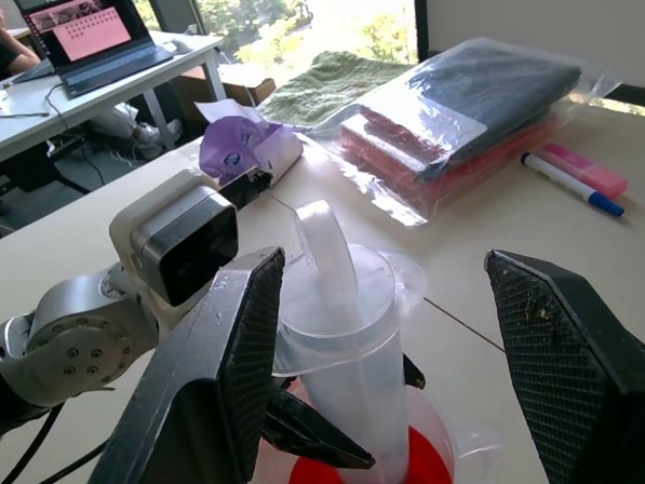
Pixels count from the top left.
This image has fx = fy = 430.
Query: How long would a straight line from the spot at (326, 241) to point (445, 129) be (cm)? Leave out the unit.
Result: 40.9
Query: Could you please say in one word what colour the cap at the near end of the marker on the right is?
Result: Blue
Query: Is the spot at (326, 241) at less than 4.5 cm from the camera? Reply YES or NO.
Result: NO.
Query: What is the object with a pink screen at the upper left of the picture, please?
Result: A laptop
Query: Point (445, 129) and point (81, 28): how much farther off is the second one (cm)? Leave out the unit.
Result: 91.6
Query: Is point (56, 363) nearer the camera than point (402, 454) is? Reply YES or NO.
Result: NO.
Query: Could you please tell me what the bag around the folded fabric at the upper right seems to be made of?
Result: Clear plastic
